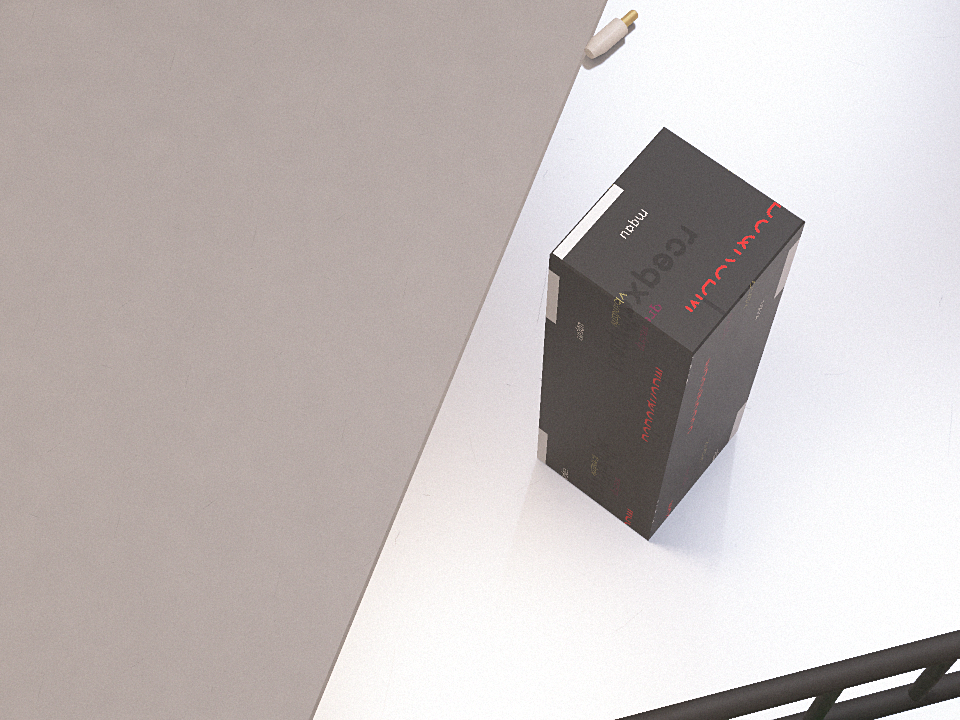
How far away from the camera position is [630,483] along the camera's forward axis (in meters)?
0.786

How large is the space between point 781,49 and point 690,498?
0.247 m

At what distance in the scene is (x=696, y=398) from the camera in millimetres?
703

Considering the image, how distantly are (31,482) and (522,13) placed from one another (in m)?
0.686

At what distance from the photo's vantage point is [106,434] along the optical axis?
1.719m

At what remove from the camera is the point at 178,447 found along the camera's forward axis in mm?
1714

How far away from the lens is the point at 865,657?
0.711 m

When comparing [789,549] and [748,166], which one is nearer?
[789,549]

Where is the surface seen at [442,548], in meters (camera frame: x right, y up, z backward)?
(-0.017, -0.084, -0.828)

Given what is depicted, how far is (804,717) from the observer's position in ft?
2.552

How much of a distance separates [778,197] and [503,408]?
0.174m

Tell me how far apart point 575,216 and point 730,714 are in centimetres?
28.5

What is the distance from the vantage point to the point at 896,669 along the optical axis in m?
0.710

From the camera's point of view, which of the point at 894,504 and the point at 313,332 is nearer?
the point at 894,504

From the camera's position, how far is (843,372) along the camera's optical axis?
0.862 m

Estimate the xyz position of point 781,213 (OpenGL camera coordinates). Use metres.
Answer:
(0.108, 0.053, -0.666)

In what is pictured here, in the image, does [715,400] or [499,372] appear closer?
[715,400]
